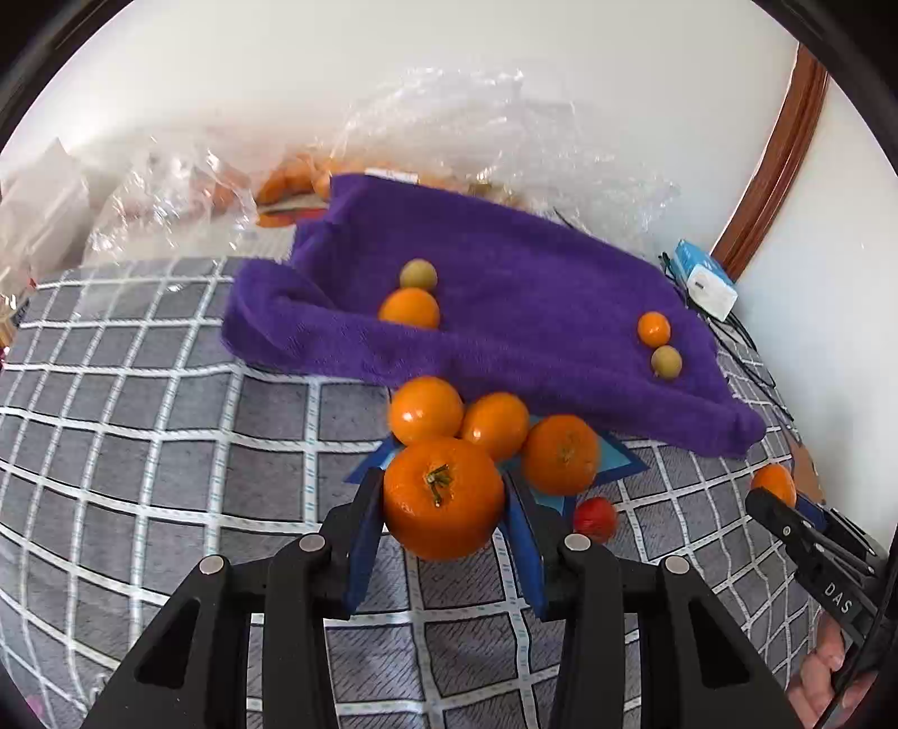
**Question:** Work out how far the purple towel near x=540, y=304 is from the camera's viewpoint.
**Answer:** 0.255 metres.

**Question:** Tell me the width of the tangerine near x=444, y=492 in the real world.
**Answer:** 0.037 metres.

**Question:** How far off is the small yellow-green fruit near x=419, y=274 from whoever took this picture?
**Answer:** 0.211 metres.

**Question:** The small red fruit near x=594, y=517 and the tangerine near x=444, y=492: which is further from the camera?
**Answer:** The small red fruit.

